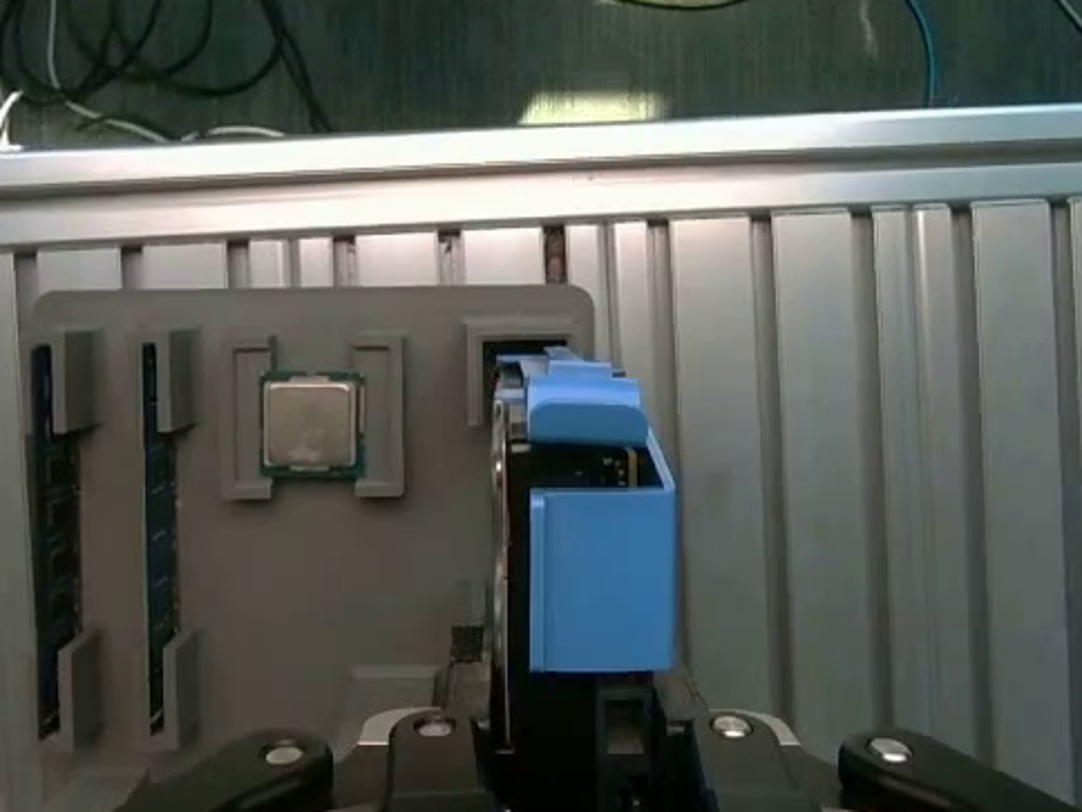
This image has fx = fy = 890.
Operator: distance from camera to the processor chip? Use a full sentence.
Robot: The camera's distance to the processor chip comes out to 313 millimetres.
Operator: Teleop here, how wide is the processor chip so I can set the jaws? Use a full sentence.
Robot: Side to side, the width of the processor chip is about 35 millimetres.
